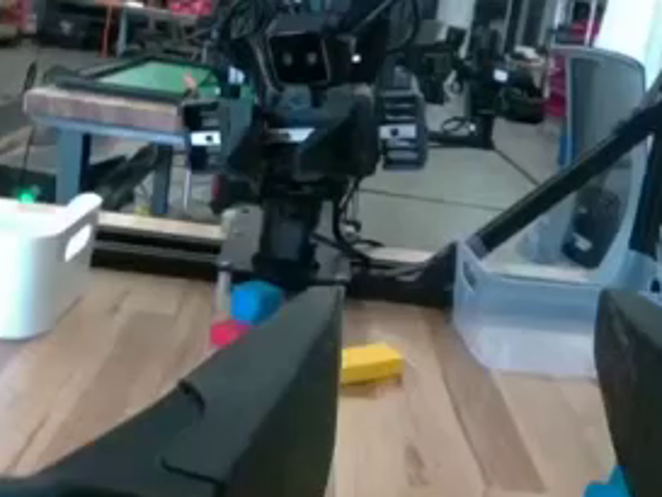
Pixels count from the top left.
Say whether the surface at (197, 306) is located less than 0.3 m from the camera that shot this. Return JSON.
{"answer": false}
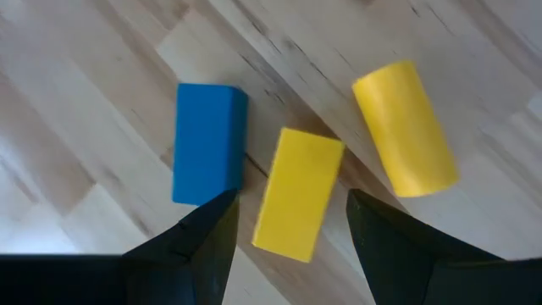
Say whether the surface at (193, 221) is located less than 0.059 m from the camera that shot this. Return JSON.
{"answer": false}
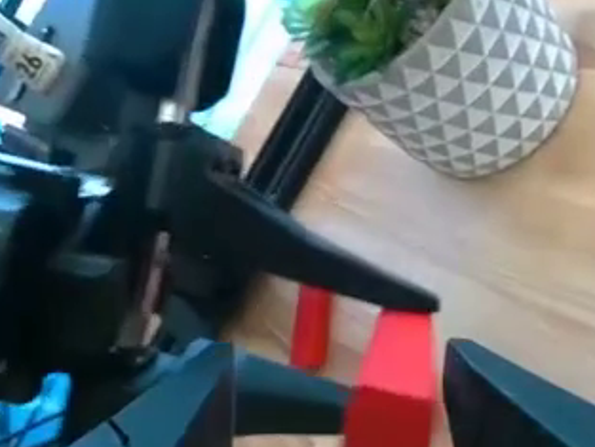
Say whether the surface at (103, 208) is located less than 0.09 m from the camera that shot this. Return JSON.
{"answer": false}
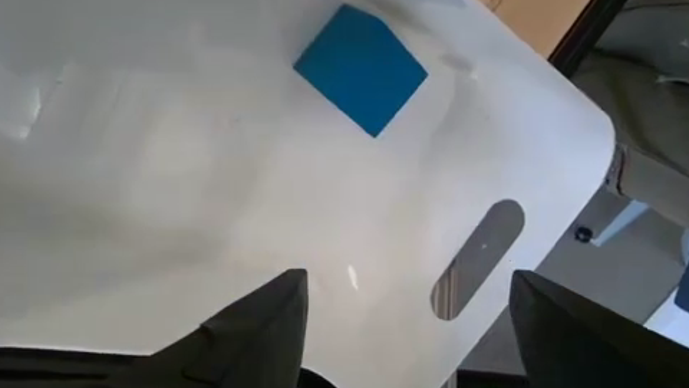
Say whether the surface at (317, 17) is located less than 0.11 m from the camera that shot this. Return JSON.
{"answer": false}
